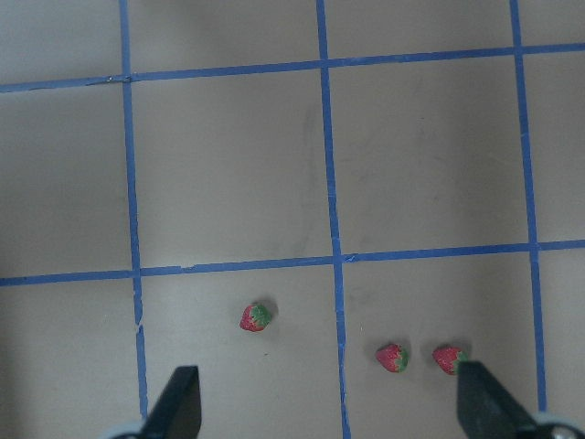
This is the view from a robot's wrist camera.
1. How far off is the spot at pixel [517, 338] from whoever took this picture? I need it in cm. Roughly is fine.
51 centimeters
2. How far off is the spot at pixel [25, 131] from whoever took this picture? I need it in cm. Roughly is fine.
51 centimeters
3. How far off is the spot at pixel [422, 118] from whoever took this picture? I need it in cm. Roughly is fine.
51 centimeters
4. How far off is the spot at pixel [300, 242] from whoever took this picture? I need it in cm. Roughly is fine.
51 centimeters
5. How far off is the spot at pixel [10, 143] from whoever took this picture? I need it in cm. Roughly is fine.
51 centimeters
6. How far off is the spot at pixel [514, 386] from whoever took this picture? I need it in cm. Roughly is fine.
51 centimeters
